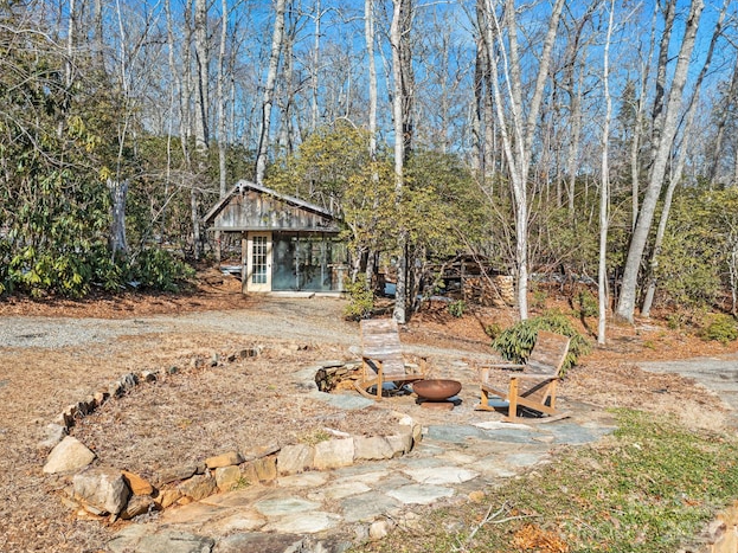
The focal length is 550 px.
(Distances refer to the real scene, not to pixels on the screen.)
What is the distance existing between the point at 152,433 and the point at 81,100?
1187 centimetres

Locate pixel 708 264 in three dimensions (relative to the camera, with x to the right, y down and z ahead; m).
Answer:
(10.37, -0.36, 16.69)

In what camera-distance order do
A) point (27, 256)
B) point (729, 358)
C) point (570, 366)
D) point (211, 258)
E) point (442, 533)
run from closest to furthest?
1. point (442, 533)
2. point (570, 366)
3. point (27, 256)
4. point (729, 358)
5. point (211, 258)

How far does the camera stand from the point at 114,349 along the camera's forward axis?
305 inches

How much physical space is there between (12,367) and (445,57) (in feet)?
79.9

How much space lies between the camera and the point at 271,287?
18.0m

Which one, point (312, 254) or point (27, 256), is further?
point (312, 254)

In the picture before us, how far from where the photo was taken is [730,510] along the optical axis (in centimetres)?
397

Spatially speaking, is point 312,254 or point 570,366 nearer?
point 570,366

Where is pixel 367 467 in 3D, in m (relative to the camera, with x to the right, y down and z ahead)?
(-0.01, 1.47, 4.24)

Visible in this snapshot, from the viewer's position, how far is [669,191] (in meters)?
16.6

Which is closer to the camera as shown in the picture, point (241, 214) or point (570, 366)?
point (570, 366)

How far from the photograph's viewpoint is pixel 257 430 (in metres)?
4.79

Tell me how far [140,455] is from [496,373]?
5309 millimetres

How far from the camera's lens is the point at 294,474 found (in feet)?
13.5

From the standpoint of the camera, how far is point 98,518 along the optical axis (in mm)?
3325

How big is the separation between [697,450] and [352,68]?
94.3 ft

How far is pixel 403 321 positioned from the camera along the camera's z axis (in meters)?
13.6

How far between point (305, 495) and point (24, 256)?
9745mm

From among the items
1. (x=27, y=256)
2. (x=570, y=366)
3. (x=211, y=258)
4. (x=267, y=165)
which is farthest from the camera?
(x=267, y=165)

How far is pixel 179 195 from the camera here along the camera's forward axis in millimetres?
20987

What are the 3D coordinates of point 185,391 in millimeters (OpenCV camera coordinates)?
(-2002, 1253, 5995)

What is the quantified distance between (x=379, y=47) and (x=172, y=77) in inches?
616
